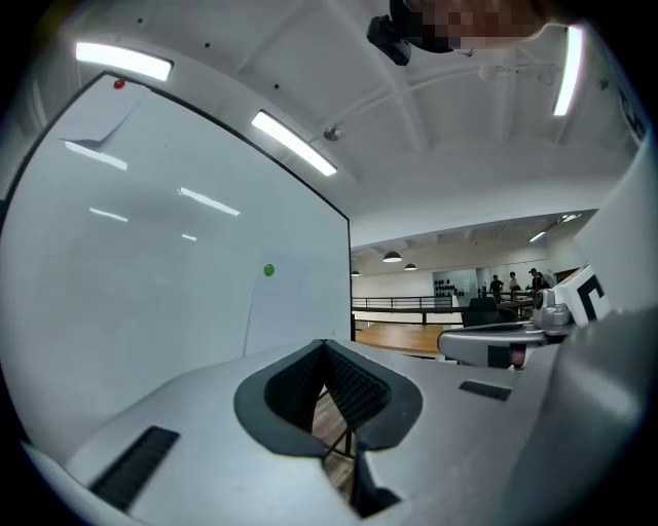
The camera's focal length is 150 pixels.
I'm trying to figure out how much farther back point (x=436, y=184) is than point (x=286, y=335). Any idea? (Unit: m) A rough figure will do. From the camera, point (x=436, y=184) is more distant than point (x=286, y=335) by 1.9 meters.
Using depth, how far is point (x=298, y=307) from point (x=293, y=125)? (Unit: m) A rough figure will do. Point (x=298, y=307) and point (x=293, y=125) sit about 2.2 meters from each other.
Point (x=293, y=125) vs point (x=427, y=215): is the first one nearer the camera? Yes or no? Yes.
